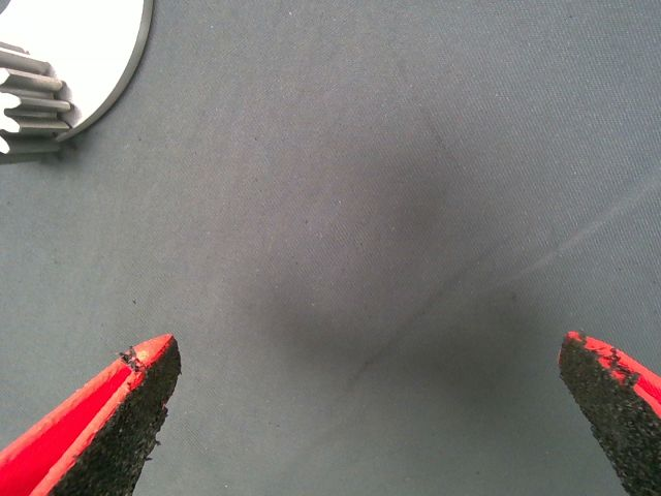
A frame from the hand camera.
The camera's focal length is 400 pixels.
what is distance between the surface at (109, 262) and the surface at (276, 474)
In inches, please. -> Around 6 inches, point to point.
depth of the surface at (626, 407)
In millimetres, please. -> 75 millimetres or so.
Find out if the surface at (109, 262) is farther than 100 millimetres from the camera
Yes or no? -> Yes.
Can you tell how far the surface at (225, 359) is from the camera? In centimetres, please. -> It's roughly 19 centimetres from the lens.
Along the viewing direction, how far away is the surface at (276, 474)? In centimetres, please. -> Around 21 centimetres.
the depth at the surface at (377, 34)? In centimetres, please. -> It's 15 centimetres away.
